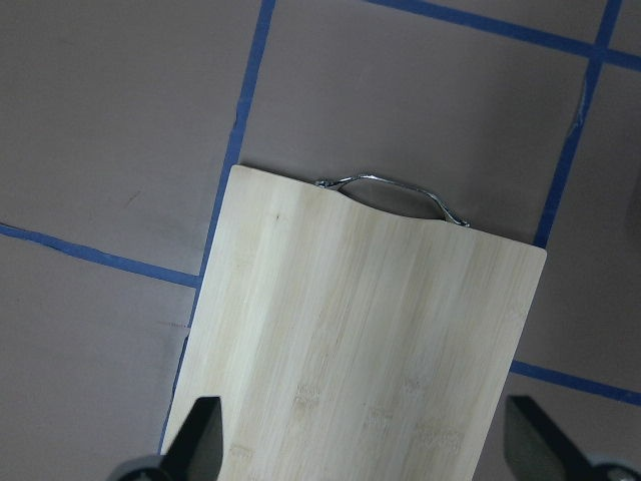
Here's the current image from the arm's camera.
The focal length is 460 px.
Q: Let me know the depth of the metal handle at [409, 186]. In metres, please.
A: It's roughly 0.348 metres from the lens.
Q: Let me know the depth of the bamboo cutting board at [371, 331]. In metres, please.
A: It's roughly 0.348 metres from the lens.
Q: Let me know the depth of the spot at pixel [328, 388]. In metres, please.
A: It's roughly 0.354 metres from the lens.
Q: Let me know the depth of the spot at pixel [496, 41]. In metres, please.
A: It's roughly 0.335 metres from the lens.
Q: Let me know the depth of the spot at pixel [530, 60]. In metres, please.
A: It's roughly 0.335 metres from the lens.
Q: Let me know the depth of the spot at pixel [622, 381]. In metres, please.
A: It's roughly 0.357 metres from the lens.
